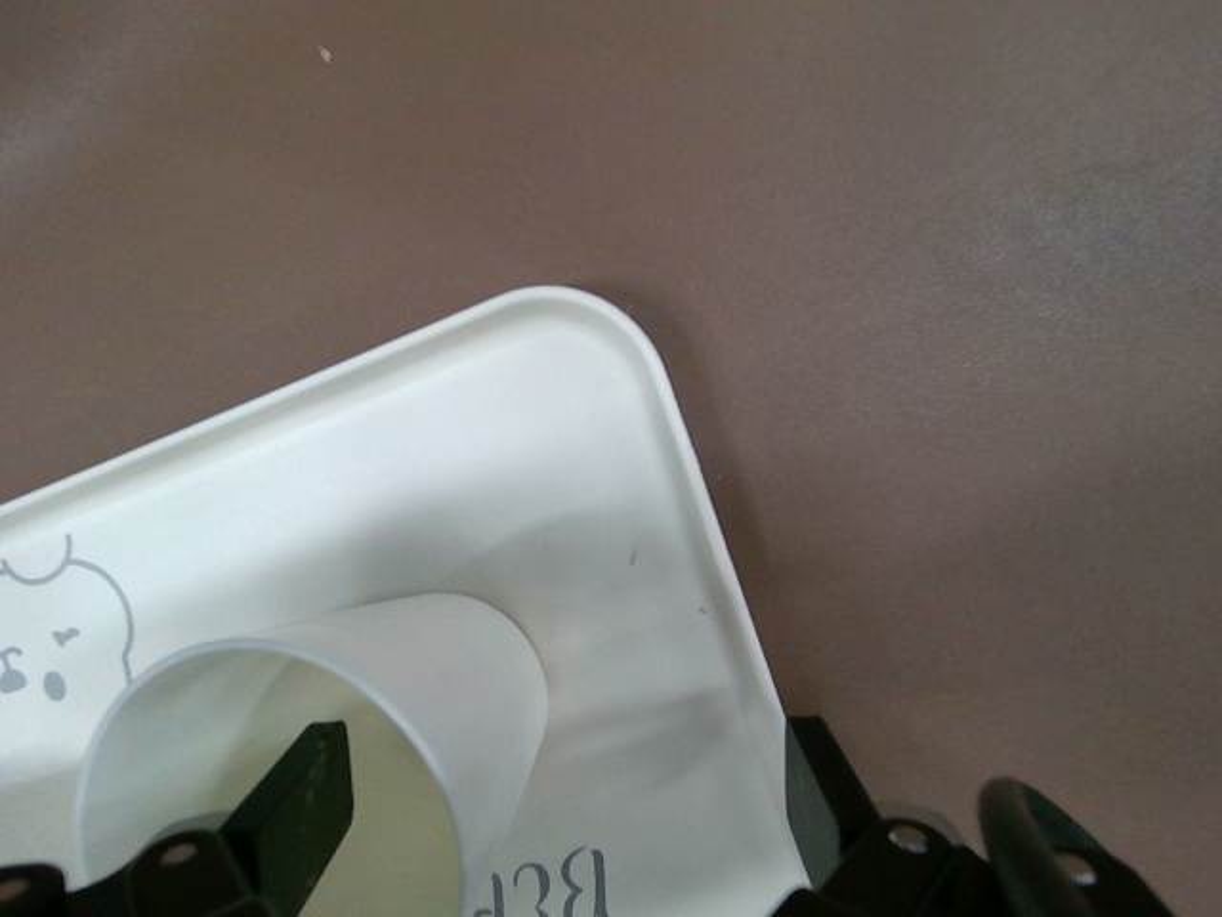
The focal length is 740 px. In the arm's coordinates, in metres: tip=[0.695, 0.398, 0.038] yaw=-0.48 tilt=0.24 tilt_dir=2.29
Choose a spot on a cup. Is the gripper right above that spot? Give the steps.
Cup: at (434, 686)
Spot straight below the gripper: (605, 677)
Error right in the picture ≈ -0.020 m
Error up in the picture ≈ 0.017 m
Picture right, in the arm's axes = (cos(yaw), sin(yaw)) = (cos(-0.48), sin(-0.48)) = (0.887, -0.462)
Picture up, in the arm's axes = (-sin(yaw), cos(yaw)) = (0.462, 0.887)
Move = error right * picture right + error up * picture up = -0.020 * (0.887, -0.462) + 0.017 * (0.462, 0.887) = (-0.010, 0.024) m
New position = tip + move = (0.695, 0.398) + (-0.010, 0.024) = (0.685, 0.422) m
Distance to move = sqrt((-0.010)^2 + 0.024^2) = 0.026 m
Lined up (within 0.02 m)? 0.026 >= 0.02, so no
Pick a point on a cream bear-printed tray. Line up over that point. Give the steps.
Cream bear-printed tray: at (503, 459)
Spot straight below the gripper: (605, 677)
Error right in the picture ≈ -0.026 m
Error up in the picture ≈ 0.060 m
Picture right, in the arm's axes = (cos(yaw), sin(yaw)) = (cos(-0.48), sin(-0.48)) = (0.887, -0.462)
Picture up, in the arm's axes = (-sin(yaw), cos(yaw)) = (0.462, 0.887)
Move = error right * picture right + error up * picture up = -0.026 * (0.887, -0.462) + 0.060 * (0.462, 0.887) = (0.005, 0.065) m
New position = tip + move = (0.695, 0.398) + (0.005, 0.065) = (0.700, 0.463) m
Distance to move = sqrt(0.005^2 + 0.065^2) = 0.065 m
Lined up before moving (within 0.02 m)? 0.065 >= 0.02, so no
